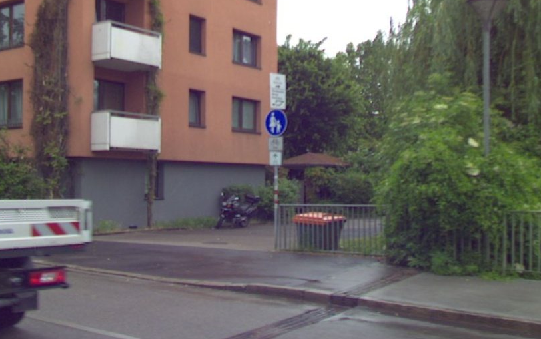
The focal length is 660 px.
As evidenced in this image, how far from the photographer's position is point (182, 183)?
24.9 metres

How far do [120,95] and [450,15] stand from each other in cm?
1292

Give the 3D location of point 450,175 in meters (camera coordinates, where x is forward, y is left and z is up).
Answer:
(10.65, -2.78, -0.10)

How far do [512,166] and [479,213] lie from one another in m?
1.00

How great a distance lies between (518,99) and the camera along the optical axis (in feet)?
44.2

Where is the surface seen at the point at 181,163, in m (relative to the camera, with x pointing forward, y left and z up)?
(24.22, 3.28, 0.23)

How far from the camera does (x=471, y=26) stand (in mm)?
13913

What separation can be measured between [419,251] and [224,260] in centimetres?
419

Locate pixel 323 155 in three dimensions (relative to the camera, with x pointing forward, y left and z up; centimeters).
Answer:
(4117, -318, 83)

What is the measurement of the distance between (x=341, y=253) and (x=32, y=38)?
13.1m

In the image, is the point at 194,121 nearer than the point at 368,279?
No

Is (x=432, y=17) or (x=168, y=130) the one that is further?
(x=168, y=130)

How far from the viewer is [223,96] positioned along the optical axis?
26393mm

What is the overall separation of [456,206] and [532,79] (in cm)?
391

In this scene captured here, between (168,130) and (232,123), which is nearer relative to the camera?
(168,130)

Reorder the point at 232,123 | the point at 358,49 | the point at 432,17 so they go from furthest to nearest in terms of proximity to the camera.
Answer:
the point at 358,49 → the point at 232,123 → the point at 432,17

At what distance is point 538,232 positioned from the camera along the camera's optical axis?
35.6 feet

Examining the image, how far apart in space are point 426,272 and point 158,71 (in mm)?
13879

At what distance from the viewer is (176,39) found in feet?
78.9

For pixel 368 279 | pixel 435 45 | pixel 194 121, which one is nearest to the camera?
pixel 368 279

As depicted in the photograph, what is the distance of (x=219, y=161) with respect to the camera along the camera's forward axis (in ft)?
85.8

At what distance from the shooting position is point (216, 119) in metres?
26.0

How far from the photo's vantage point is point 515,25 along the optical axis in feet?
45.3
